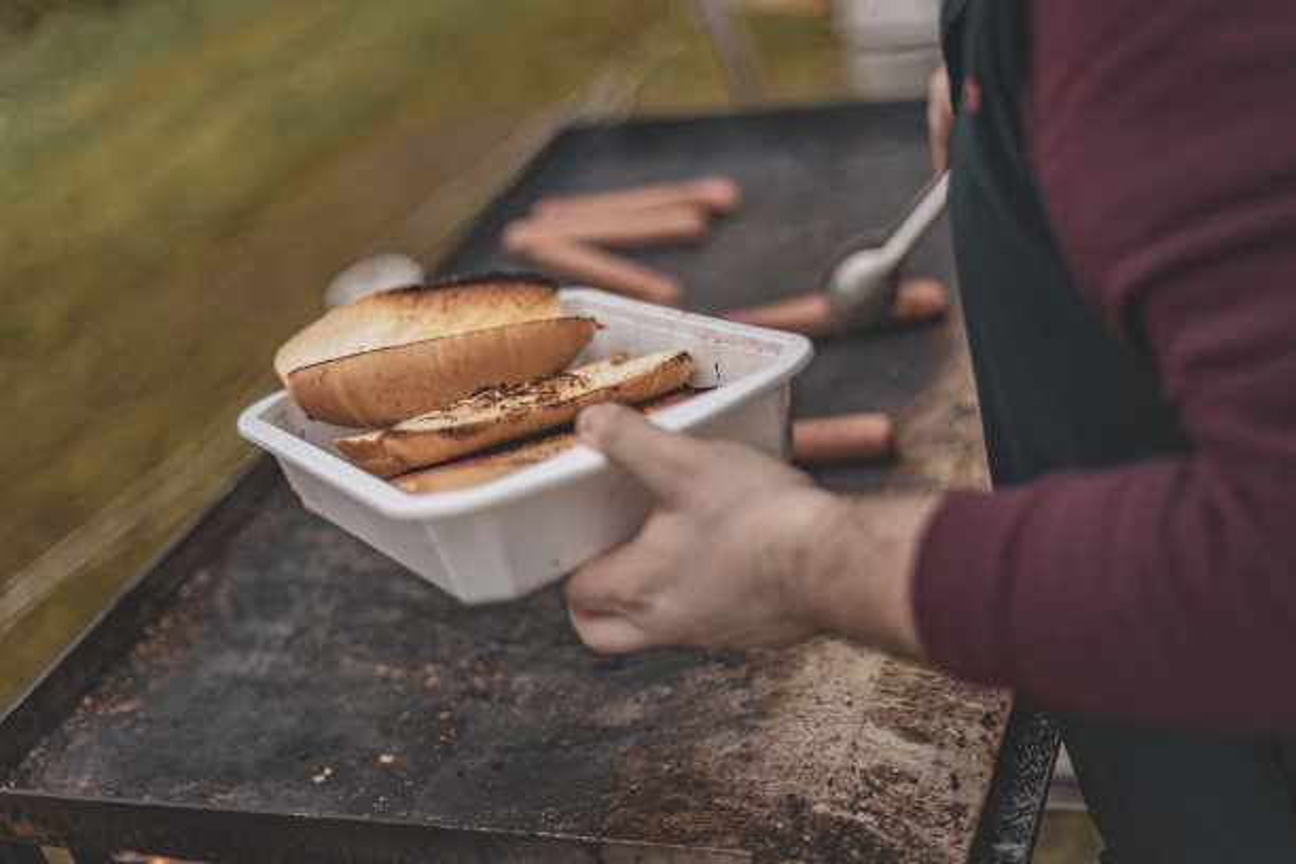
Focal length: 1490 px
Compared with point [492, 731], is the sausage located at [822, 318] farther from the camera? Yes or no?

yes

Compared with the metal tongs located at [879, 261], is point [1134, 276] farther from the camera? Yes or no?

no

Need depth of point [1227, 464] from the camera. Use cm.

roughly 37.9 centimetres

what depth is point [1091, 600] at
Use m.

roughly 0.396 metres

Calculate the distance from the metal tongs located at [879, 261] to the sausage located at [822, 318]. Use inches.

roughly 2.1 inches

